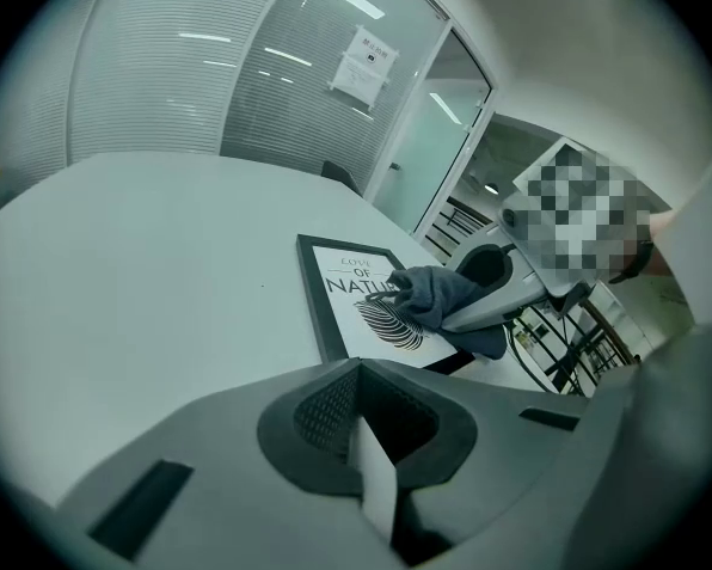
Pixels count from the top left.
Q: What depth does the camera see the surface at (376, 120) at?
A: Relative to the camera, the surface at (376, 120) sits at a depth of 1.03 m.
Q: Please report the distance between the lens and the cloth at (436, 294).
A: Looking through the camera, the cloth at (436, 294) is about 0.14 m away.
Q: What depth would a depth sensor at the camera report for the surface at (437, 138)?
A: From the lens, the surface at (437, 138) is about 1.70 m away.
